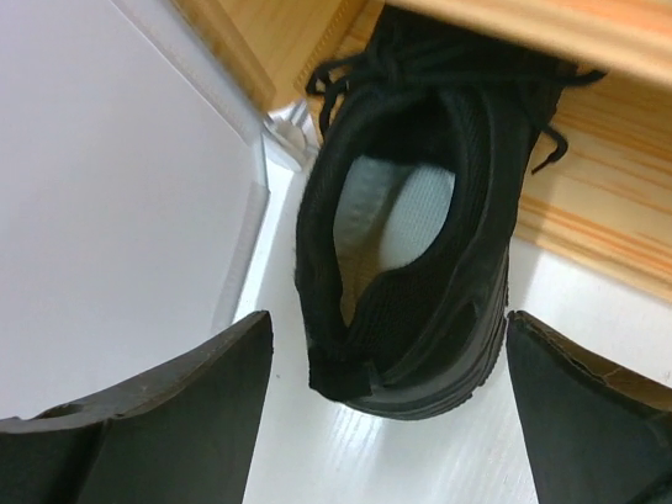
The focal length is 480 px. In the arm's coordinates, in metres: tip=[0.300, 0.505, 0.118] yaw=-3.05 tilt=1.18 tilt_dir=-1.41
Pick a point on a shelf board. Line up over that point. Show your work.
Shelf board: at (623, 20)
Spot straight below the gripper: (394, 323)
Error right in the picture ~ 0.063 m
Error up in the picture ~ 0.058 m
Picture right, in the arm's axes = (cos(yaw), sin(yaw)) = (cos(-3.05), sin(-3.05)) = (-0.996, -0.091)
Picture up, in the arm's axes = (-sin(yaw), cos(yaw)) = (0.091, -0.996)
Move = error right * picture right + error up * picture up = 0.063 * (-0.996, -0.091) + 0.058 * (0.091, -0.996) = (-0.057, -0.064) m
Goal = tip + move = (0.300, 0.505) + (-0.057, -0.064) = (0.243, 0.441) m
Length of the move = sqrt((-0.057)**2 + (-0.064)**2) = 0.086 m
Lined up to begin with (within 0.02 m)? 0.086 >= 0.02, so no
